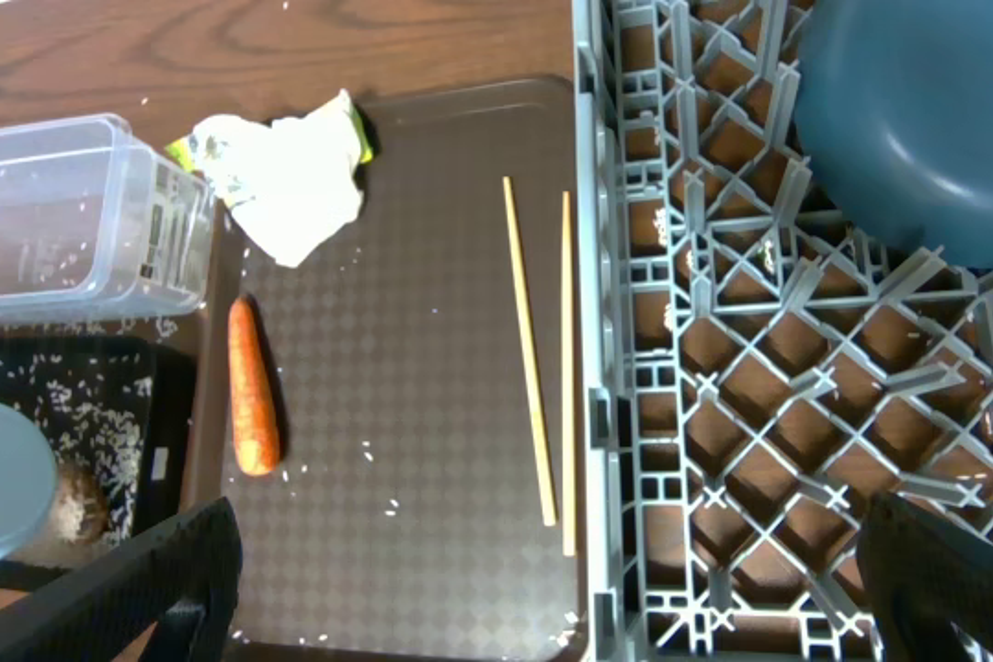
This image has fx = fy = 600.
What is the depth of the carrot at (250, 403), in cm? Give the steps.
Real size: about 13.2 cm
Opposite edges: (236, 301), (261, 474)
Size in pixels = sqrt((261 - 236)^2 + (474 - 301)^2) = 175 px
Distance = focal length * real size / size in pixels = 600 * 13.2 / 175 = 45.3 cm
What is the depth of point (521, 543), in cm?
38.0
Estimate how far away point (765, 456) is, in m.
0.352
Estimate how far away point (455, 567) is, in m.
0.388
